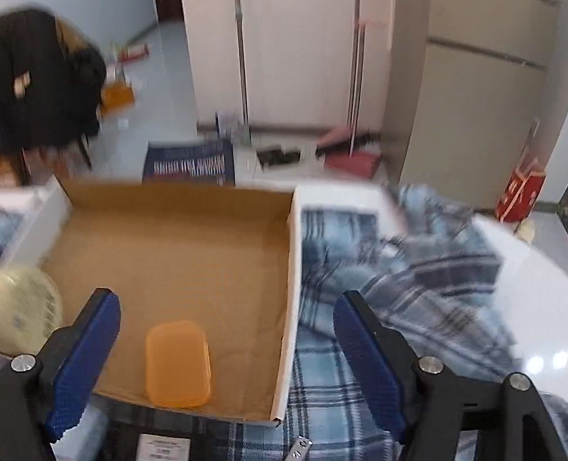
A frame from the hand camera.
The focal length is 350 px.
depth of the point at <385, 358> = 3.2 inches
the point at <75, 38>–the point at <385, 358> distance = 58.8 inches
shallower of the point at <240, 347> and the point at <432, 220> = The point at <240, 347>
